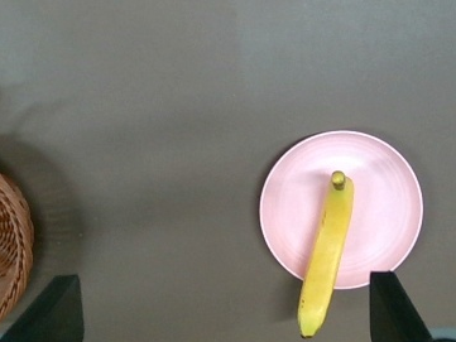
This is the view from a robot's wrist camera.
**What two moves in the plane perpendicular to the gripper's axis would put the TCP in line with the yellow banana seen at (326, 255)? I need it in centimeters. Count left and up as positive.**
-9.4, -16.3

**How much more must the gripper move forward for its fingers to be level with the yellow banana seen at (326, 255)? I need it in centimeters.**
38.6

